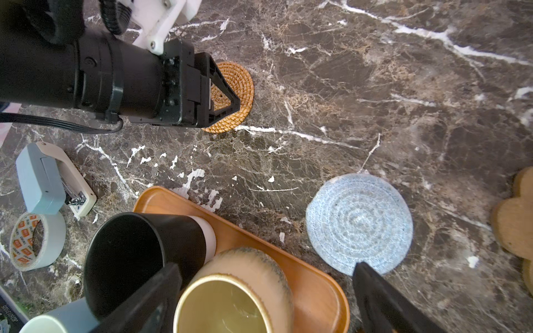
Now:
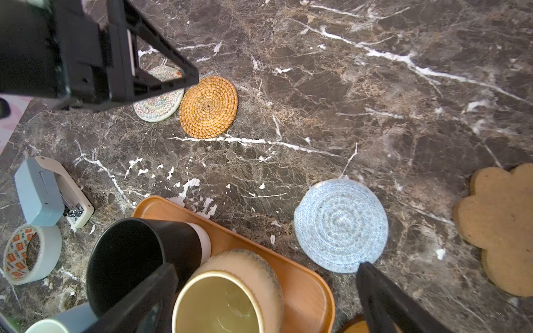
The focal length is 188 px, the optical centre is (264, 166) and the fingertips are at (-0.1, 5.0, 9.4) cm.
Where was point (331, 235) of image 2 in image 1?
[347, 235]
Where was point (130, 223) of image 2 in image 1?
[128, 219]
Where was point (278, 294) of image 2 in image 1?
[288, 300]
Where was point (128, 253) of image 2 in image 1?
[128, 248]
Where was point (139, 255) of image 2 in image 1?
[140, 250]
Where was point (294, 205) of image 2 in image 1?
[306, 201]
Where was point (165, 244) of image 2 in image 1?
[166, 243]
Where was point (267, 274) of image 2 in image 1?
[276, 278]
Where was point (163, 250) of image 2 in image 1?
[163, 249]
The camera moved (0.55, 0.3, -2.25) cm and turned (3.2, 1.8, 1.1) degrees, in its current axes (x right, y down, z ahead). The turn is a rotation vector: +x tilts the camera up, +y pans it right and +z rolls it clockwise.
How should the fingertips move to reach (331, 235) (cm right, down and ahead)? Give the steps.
Same point in image 1: (347, 235)
Lens distortion: small
Without the rotation = (347, 235) rotated by (-3.2, -1.8, -1.1) degrees = (343, 245)
Parallax in x = 343 - 331 = 12 px
Pixels from centre = 343 - 264 = 79 px
Depth = (focal length * move right - pixels from centre * move ahead) / parallax = (188 * 0.55 - 79 * (-2.25)) / 12 = (103.4 - (-177.75)) / 12 = 281.15 / 12 = 23.4 cm
Right of the camera ≈ 8.3 cm
Down from the camera ≈ 8.0 cm
Offset = (right, down, depth) - fingertips = (8.3, 8.0, 23.4) - (-0.1, 5.0, 9.4) = (8.4, 3.0, 14.0) cm
Is that point where the fingertips would close? no
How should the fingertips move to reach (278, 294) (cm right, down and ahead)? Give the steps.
Same point in image 1: (288, 300)
Lens distortion: small
Without the rotation = (288, 300) rotated by (-3.2, -1.8, -1.1) degrees = (286, 315)
Parallax in y = 315 - 294 = 21 px
Pixels from centre = 315 - 166 = 149 px
Depth = (focal length * move down - pixels from centre * move ahead) / parallax = (188 * 0.3 - 149 * (-2.25)) / 21 = (56.4 - (-335.25)) / 21 = 391.65 / 21 = 18.6 cm
Right of the camera ≈ 1.3 cm
Down from the camera ≈ 11.8 cm
Offset = (right, down, depth) - fingertips = (1.3, 11.8, 18.6) - (-0.1, 5.0, 9.4) = (1.4, 6.8, 9.2) cm
Is that point where the fingertips would close? no
